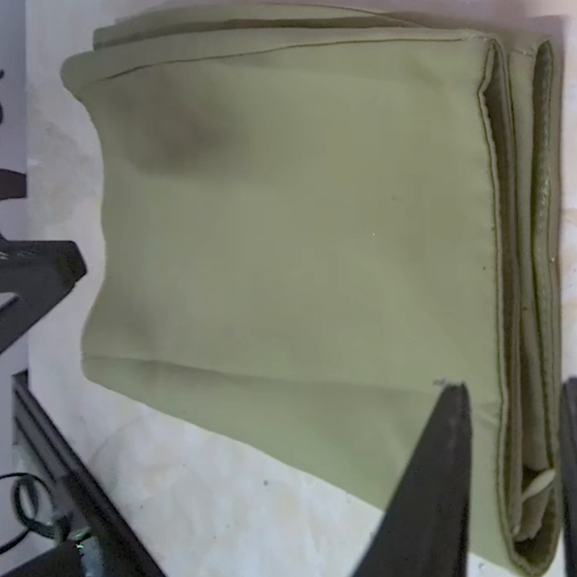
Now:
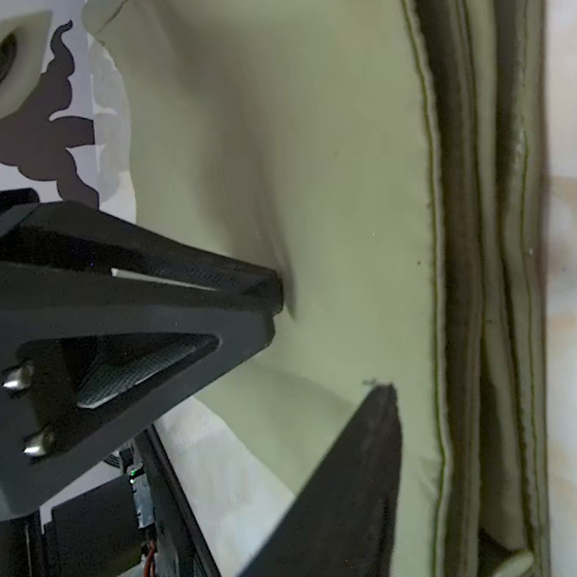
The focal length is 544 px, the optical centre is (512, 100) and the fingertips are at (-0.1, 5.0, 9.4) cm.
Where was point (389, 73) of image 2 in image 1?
[452, 140]
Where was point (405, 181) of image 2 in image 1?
[470, 213]
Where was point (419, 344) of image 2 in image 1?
[484, 322]
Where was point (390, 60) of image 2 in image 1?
[454, 132]
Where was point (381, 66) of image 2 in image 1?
[441, 136]
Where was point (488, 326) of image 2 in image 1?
[524, 312]
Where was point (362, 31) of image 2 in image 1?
[426, 111]
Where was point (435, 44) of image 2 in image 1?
[495, 124]
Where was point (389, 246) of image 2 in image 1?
[452, 257]
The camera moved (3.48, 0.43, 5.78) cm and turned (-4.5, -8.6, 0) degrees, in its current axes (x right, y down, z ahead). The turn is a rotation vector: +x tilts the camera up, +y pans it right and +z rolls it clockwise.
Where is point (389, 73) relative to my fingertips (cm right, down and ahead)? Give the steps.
Same point in image 1: (452, 140)
Lens distortion: small
With the camera's turn undone = (452, 140) rotated by (4.5, 8.6, 0) degrees = (534, 97)
Disparity in x = 534 - 389 = 145 px
Pixels from centre = 534 - 512 = 22 px
Depth = (focal length * move right - pixels from centre * move ahead) / disparity = (544 * 3.48 - 22 * 5.78) / 145 = (1893.12 - 127.16) / 145 = 1765.96 / 145 = 12.2 cm
Right of the camera = (x - centre x) * depth / focal length = (389 - 512) * 12.2 / 544 = -2.8 cm
Down from the camera = (y - centre y) * depth / focal length = (73 - 100) * 12.2 / 544 = -0.6 cm
From the fingertips = (right, down, depth) - fingertips = (-2.8, -0.6, 12.2) - (-0.1, 5.0, 9.4) = (-2.7, -5.6, 2.8) cm
Would closing now pinch that exact spot? no
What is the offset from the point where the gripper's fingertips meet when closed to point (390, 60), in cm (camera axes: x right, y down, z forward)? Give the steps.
Same point in image 1: (454, 132)
Lens distortion: small
With the camera's turn undone = (454, 132) rotated by (4.5, 8.6, 0) degrees = (536, 89)
Disparity in x = 536 - 390 = 146 px
Pixels from centre = 536 - 512 = 24 px
Depth = (focal length * move right - pixels from centre * move ahead) / disparity = (544 * 3.48 - 24 * 5.78) / 146 = (1893.12 - 138.72) / 146 = 1754.4 / 146 = 12.0 cm
Right of the camera = (x - centre x) * depth / focal length = (390 - 512) * 12.0 / 544 = -2.7 cm
Down from the camera = (y - centre y) * depth / focal length = (60 - 100) * 12.0 / 544 = -0.9 cm
From the fingertips = (right, down, depth) - fingertips = (-2.7, -0.9, 12.0) - (-0.1, 5.0, 9.4) = (-2.6, -5.9, 2.6) cm
Would closing now pinch that exact spot? no
